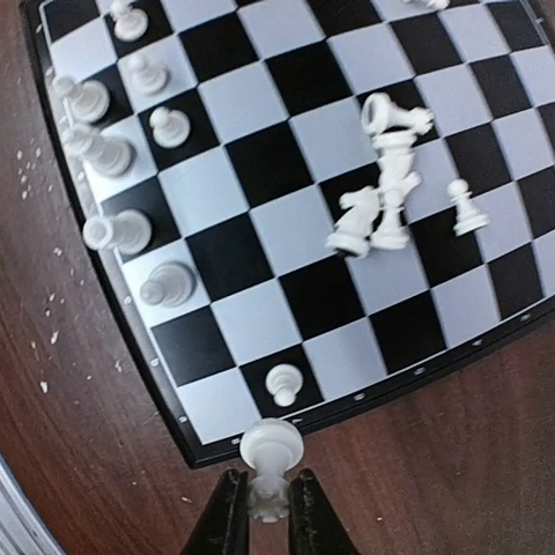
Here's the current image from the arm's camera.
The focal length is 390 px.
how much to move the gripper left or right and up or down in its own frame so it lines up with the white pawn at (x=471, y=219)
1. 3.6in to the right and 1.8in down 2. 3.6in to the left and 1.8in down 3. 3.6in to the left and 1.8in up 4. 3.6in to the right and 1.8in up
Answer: 4
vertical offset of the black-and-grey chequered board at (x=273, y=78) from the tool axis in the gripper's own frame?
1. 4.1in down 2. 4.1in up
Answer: 2
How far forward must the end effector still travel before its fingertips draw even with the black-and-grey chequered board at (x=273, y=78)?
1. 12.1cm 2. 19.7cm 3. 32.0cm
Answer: 1
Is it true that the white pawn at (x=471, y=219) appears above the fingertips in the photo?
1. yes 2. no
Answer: 1
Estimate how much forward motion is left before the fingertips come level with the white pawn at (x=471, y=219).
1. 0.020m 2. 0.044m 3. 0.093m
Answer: 3
